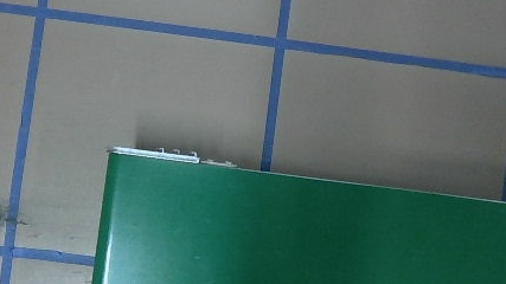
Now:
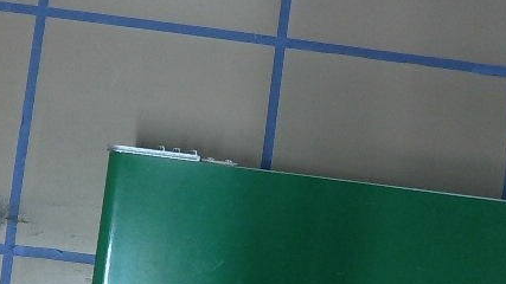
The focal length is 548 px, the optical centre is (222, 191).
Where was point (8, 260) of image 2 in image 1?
[8, 262]
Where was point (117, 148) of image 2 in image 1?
[117, 150]
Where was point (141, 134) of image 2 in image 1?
[140, 135]
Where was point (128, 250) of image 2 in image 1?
[127, 252]
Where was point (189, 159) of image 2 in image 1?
[188, 160]
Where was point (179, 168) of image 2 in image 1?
[178, 170]
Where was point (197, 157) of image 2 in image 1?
[196, 159]
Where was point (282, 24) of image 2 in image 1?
[282, 25]
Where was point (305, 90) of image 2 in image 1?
[304, 91]
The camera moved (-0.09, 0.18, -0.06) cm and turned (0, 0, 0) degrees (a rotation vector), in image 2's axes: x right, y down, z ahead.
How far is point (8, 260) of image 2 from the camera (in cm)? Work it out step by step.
In image 1: (8, 262)
Lens distortion: small
Without the rotation = (8, 262) rotated by (0, 0, 0) degrees = (8, 262)
Disparity in y = 262 - 260 = 2 px, too small to triangulate
Depth by eye ≈ 54.3 cm
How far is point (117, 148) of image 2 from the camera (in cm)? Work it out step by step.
In image 1: (117, 150)
Lens distortion: small
Without the rotation = (117, 150) rotated by (0, 0, 0) degrees = (117, 150)
Disparity in y = 150 - 148 = 2 px, too small to triangulate
Depth by eye ≈ 47.6 cm
